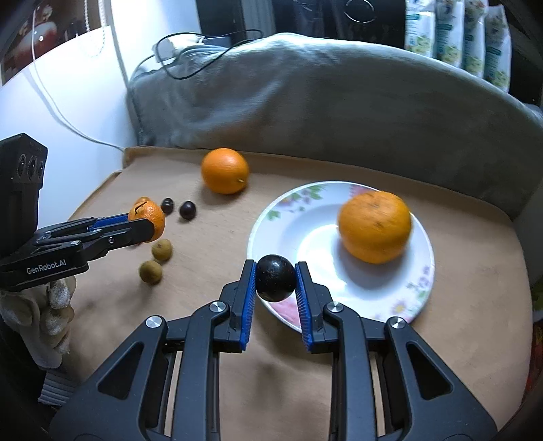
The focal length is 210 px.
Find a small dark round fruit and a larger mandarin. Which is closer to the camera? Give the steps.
Small dark round fruit: at (276, 278), depth ≈ 10.7 cm
Larger mandarin: at (375, 227), depth ≈ 15.8 cm
Compare the depths: 10.7 < 15.8
Closer: small dark round fruit
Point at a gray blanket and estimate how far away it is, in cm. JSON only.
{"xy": [322, 102], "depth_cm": 22.9}
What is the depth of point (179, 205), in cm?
29.8
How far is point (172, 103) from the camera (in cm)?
32.7
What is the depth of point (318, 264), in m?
0.20
